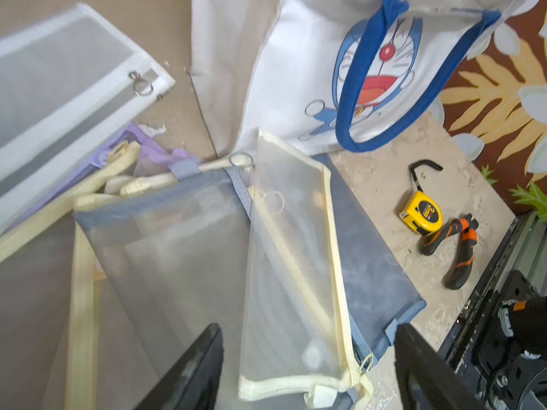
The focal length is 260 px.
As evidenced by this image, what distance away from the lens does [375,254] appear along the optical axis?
327mm

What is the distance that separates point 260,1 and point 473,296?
433mm

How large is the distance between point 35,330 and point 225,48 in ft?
0.907

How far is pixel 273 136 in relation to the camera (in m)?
0.295

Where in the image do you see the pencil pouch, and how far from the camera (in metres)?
[289,264], 0.258 metres

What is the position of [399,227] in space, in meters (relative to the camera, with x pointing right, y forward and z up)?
(0.183, 0.363, -0.030)

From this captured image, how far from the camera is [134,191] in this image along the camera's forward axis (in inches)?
8.58

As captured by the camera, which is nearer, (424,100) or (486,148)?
(424,100)

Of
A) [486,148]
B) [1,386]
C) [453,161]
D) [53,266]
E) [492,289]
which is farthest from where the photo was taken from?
[486,148]

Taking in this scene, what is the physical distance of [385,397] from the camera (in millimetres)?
266

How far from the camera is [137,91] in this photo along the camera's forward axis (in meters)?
0.288

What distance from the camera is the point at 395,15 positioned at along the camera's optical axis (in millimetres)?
167

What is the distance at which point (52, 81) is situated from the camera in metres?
0.256

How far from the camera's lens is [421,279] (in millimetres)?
336

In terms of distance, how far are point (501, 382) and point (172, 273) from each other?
388 mm

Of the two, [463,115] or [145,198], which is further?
[463,115]

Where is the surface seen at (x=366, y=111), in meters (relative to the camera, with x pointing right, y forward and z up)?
(0.123, 0.328, 0.115)

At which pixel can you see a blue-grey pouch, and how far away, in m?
(371, 271), 0.316 m

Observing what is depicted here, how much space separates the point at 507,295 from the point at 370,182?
26.2 centimetres
